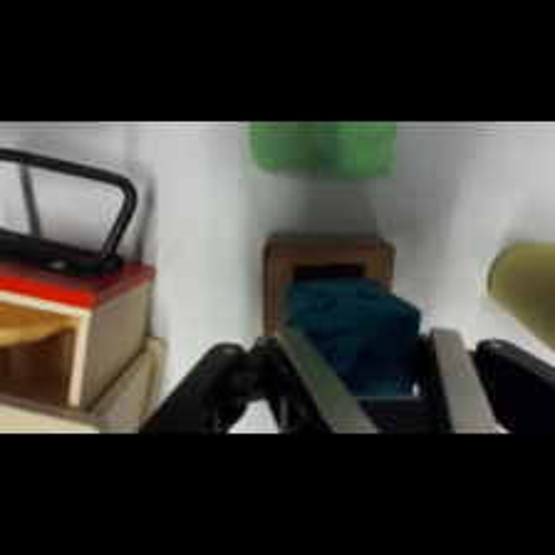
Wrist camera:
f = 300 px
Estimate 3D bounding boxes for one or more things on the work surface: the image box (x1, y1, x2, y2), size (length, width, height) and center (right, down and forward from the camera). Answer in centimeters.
brown wooden box: [263, 235, 394, 334]; [8.8, 6.6, 3.9]; [3.5, 0.2, 22.3] cm

